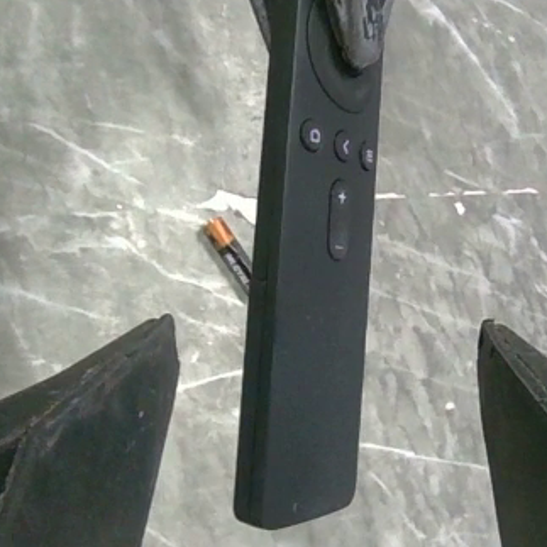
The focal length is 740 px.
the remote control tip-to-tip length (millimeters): 120
